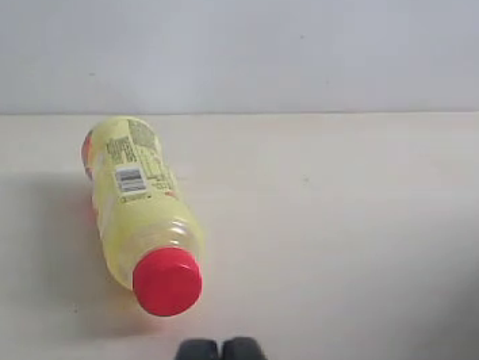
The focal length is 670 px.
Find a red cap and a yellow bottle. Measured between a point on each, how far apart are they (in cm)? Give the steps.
Red cap: pixel (167, 276), depth ≈ 37.2 cm
Yellow bottle: pixel (152, 238), depth ≈ 38.6 cm
Gap in the image plane ≈ 2.3 cm
Depth gap = 38.6 - 37.2 = 1.4 cm
Distance = sqrt(gap in the image plane^2 + depth gap^2) = sqrt(2.3^2 + 1.4^2) = 2.7 cm
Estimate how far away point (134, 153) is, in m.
0.470
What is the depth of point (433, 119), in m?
0.682
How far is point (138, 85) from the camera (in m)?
0.667
